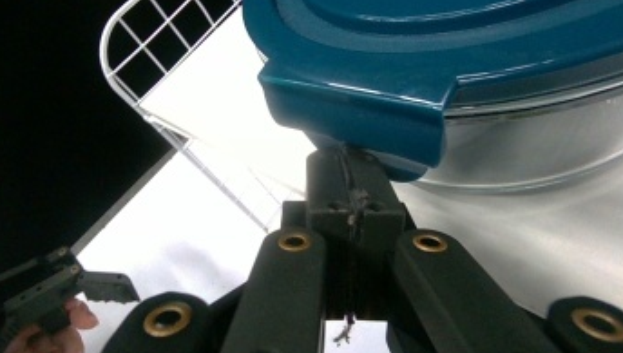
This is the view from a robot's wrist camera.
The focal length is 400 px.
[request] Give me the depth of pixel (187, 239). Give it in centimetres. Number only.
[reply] 45.0
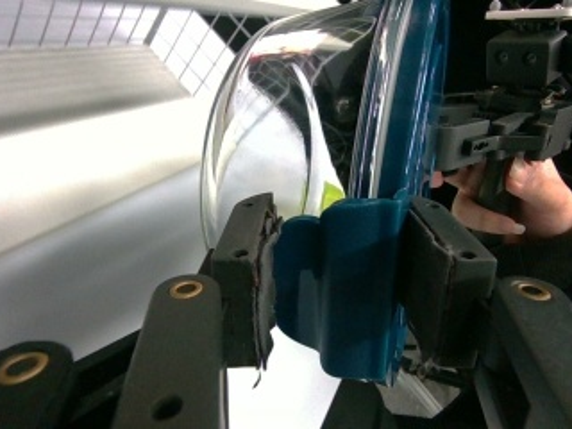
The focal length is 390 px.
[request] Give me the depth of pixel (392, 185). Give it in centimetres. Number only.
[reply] 10.1
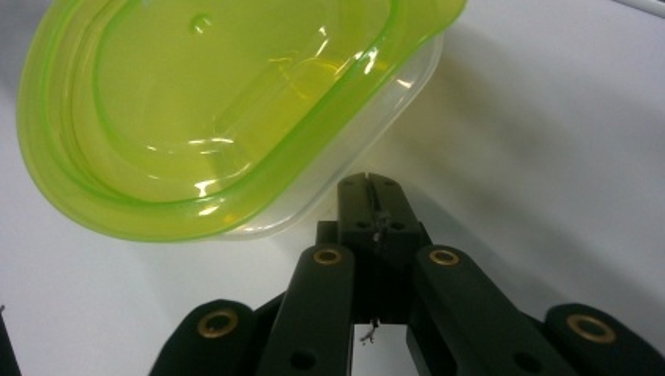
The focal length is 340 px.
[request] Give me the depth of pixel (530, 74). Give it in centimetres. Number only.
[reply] 11.5
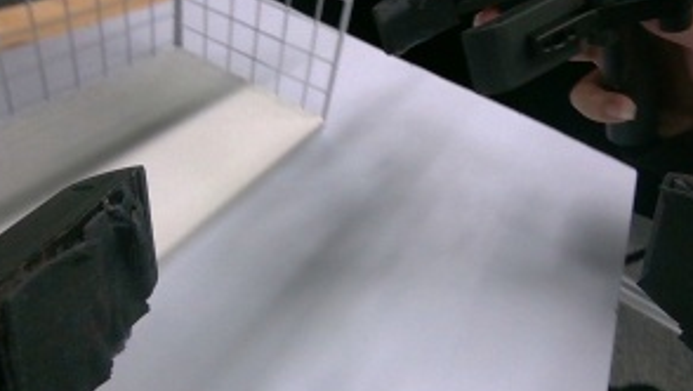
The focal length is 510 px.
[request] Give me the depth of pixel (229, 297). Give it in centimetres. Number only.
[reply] 29.1
